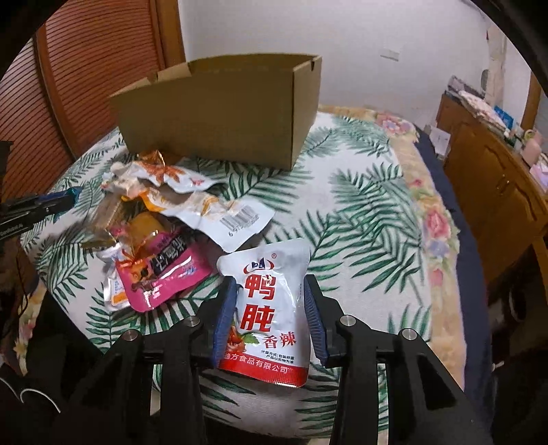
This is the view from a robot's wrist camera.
> depth of the spot at pixel (172,162)
27.2 centimeters.
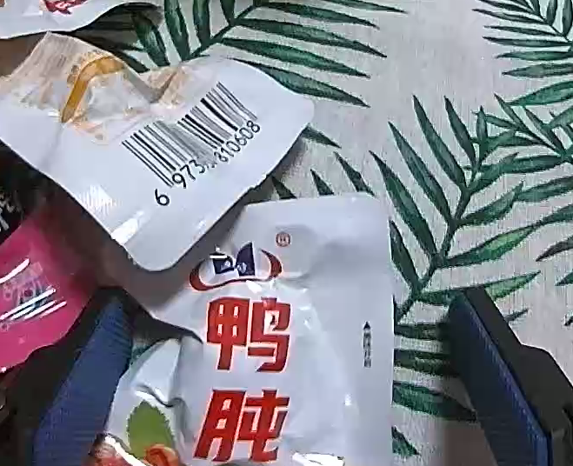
> depth of the spot at pixel (453,229)
13.7 centimeters.
